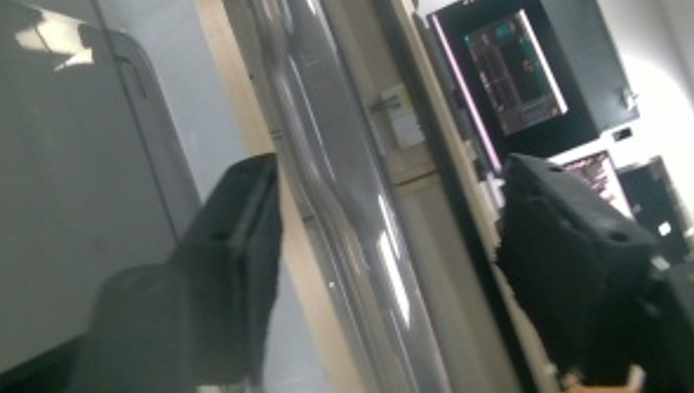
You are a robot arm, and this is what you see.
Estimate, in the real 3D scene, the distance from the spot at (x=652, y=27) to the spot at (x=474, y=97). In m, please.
It's about 2.60 meters.

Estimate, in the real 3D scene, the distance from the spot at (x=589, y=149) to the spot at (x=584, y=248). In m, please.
It's about 1.71 meters.

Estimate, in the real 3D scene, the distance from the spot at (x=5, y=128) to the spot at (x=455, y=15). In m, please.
It's about 1.66 meters.

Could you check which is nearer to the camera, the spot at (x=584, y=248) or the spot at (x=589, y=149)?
That would be the spot at (x=584, y=248).

